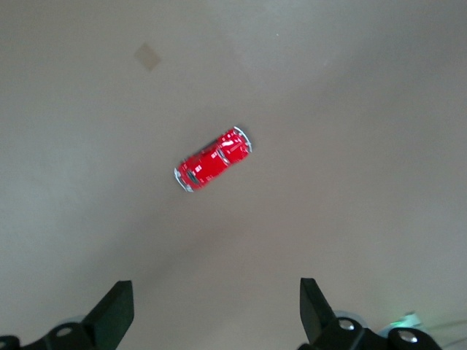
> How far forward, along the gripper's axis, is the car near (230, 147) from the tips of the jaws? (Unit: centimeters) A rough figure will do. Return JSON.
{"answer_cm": 23}
